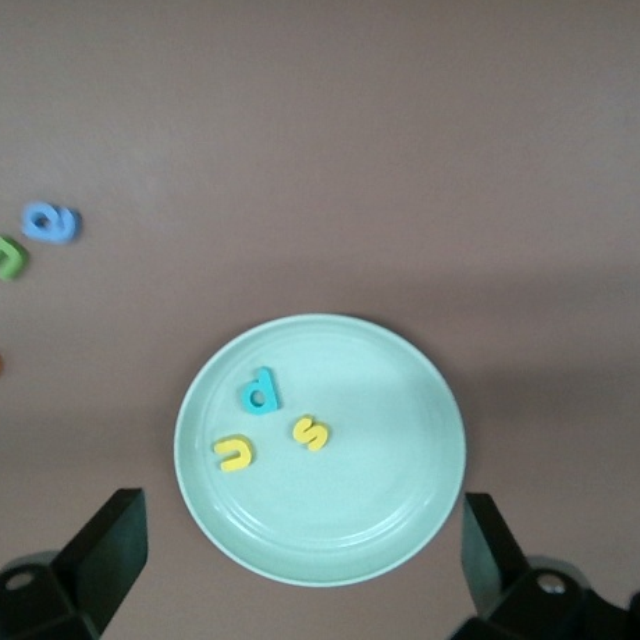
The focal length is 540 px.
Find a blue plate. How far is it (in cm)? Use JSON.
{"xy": [333, 515], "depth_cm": 39.6}
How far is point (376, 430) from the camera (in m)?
0.39
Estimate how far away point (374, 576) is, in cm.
38.3
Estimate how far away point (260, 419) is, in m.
0.39
